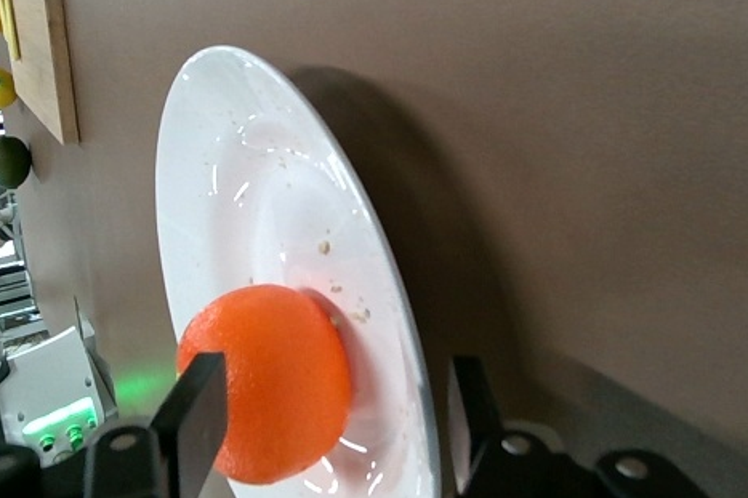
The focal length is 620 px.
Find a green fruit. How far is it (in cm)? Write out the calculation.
Location: (8, 157)
Edges: (8, 136), (8, 188)
Size in pixels = 188 - 136 = 52 px
True size ~ 8.2 cm
Depth = focal length * true size / size in pixels = 620 * 8.2 / 52 = 97.8 cm
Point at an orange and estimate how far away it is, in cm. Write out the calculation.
Location: (289, 383)
Edges: (234, 290), (303, 469)
Size in pixels = sqrt((303 - 234)**2 + (469 - 290)**2) = 192 px
True size ~ 6.9 cm
Depth = focal length * true size / size in pixels = 620 * 6.9 / 192 = 22.3 cm
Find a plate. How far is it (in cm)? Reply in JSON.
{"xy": [260, 197], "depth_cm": 28.0}
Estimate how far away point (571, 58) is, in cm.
14.8
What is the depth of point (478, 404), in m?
0.130
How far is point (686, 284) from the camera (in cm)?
13.3
